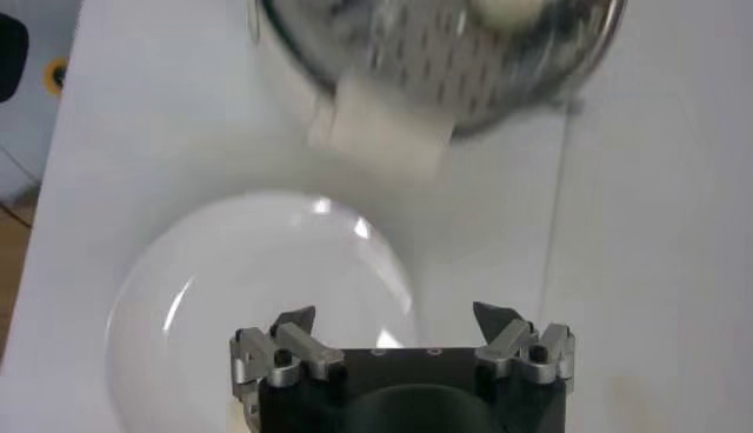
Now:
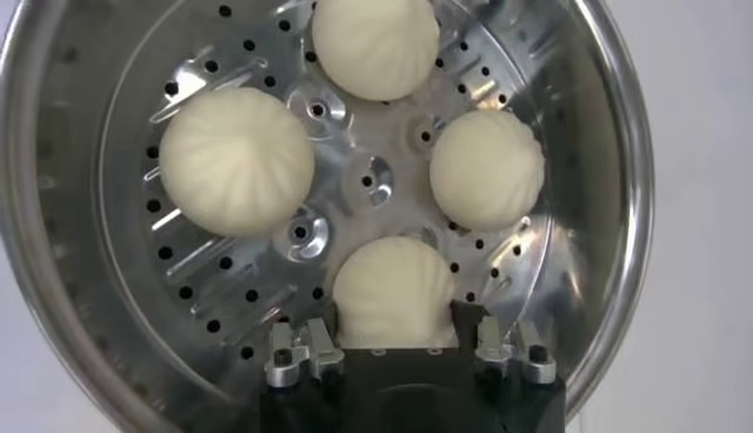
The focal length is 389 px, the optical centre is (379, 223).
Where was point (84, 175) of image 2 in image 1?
out of view
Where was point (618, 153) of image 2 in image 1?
out of view
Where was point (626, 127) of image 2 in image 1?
out of view
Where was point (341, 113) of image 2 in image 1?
out of view
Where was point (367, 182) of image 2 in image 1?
out of view
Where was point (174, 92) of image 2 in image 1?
out of view
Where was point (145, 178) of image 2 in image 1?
out of view
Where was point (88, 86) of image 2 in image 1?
out of view
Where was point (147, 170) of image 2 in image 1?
out of view
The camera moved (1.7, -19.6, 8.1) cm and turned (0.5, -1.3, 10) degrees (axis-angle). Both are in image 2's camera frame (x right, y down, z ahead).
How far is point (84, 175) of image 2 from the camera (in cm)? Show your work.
Same point in image 1: out of view, so can't triangulate
Depth: about 17.7 cm
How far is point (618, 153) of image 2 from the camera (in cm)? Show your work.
Same point in image 1: out of view, so can't triangulate
Depth: about 22.5 cm
